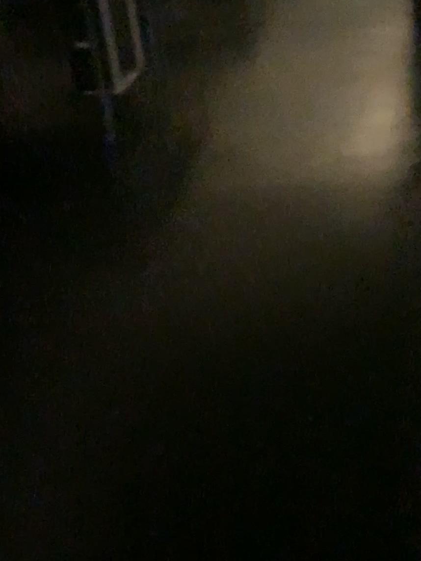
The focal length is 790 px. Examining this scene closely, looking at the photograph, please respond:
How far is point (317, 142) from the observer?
3.34 m

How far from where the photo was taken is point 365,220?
9.02 feet

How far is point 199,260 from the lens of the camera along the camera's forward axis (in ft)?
8.62

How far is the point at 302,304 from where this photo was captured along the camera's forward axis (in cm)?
237

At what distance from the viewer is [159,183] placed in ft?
10.4

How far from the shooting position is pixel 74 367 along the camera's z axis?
224cm

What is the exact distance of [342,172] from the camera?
3077 millimetres

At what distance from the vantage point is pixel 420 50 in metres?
4.12

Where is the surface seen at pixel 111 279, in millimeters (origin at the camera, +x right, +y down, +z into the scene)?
(-320, -6, 2589)

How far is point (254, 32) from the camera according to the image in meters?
4.73

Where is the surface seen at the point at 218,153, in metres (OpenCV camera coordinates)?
(0.03, -0.54, 3.35)
